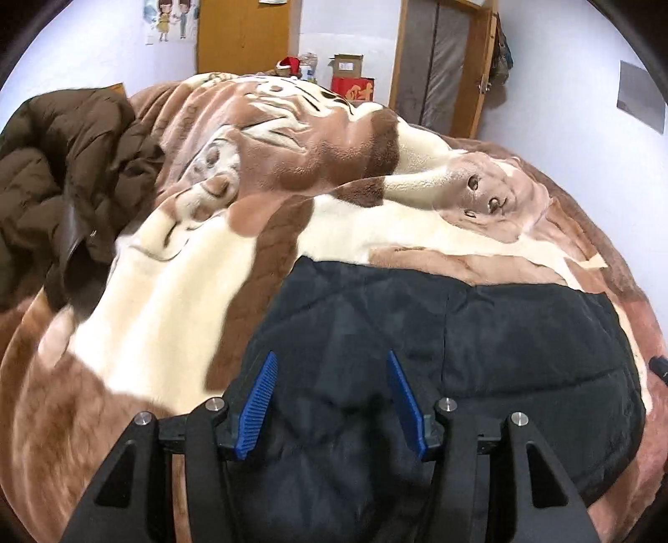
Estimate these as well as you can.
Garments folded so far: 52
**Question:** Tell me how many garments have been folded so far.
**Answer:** So far, 52 garments have been folded.

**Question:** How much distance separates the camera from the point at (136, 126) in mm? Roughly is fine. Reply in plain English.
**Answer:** It's about 323 millimetres away.

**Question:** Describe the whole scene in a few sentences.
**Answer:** A plush blanket in brown, cream and pinkish tones with cartoon animal faces is spread over a bed, with a black quilted item in front and a dark brown puffy garment on the left. Two black grippers with blue pads extend in from the bottom edge. Behind the bed are white walls, wooden doors, a few boxes and a poster of cartoon figures.

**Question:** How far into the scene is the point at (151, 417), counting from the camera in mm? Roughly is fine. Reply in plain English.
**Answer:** 62 millimetres.

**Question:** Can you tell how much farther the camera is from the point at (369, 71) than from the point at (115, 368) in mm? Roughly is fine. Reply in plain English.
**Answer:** My estimate is 1565 millimetres.

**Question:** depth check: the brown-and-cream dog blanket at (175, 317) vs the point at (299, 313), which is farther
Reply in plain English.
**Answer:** My answer is the brown-and-cream dog blanket at (175, 317).

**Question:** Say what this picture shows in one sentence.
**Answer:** Two black grippers with blue pads reach over a bed covered with a plush brown, cream and pink blanket, with dark quilted items lying on top.

